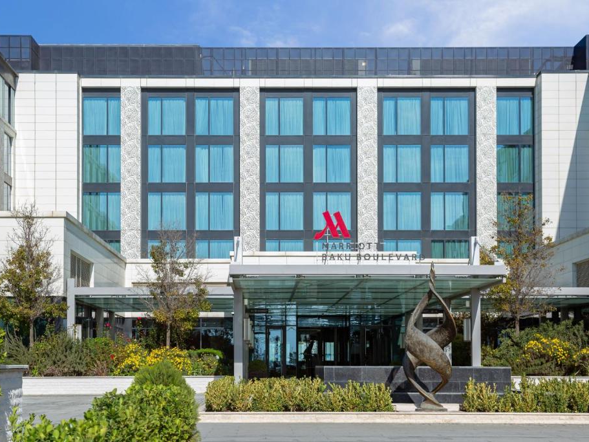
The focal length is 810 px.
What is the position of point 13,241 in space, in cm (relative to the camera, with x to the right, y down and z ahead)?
(-1179, 84, 3373)

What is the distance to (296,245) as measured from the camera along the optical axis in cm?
5556

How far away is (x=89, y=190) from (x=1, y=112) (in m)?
7.85

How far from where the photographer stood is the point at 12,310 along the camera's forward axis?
31.9 meters

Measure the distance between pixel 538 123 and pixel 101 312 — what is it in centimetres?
3238

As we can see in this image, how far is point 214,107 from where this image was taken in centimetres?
5648

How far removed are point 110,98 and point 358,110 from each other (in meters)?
17.3

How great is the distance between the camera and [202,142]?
184 feet

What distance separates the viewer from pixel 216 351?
3561 cm

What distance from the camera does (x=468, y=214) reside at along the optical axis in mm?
55804

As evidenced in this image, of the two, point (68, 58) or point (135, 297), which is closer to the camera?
point (135, 297)

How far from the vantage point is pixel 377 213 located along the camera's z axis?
183 ft

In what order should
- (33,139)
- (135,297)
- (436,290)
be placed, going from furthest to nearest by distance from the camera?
(33,139) > (135,297) > (436,290)

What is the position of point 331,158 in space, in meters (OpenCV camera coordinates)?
(2.58, -4.39, 56.45)

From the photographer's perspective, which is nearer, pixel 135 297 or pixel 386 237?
pixel 135 297

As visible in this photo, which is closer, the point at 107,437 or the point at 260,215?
the point at 107,437

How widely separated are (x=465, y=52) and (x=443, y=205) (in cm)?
1161

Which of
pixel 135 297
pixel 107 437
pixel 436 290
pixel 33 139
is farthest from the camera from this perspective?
pixel 33 139

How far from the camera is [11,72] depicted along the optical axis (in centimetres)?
5245

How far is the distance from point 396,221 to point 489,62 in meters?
13.9

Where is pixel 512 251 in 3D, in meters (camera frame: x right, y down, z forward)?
(10.27, 1.43, 38.01)

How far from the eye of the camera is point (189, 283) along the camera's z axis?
117 ft

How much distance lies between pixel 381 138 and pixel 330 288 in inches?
1168
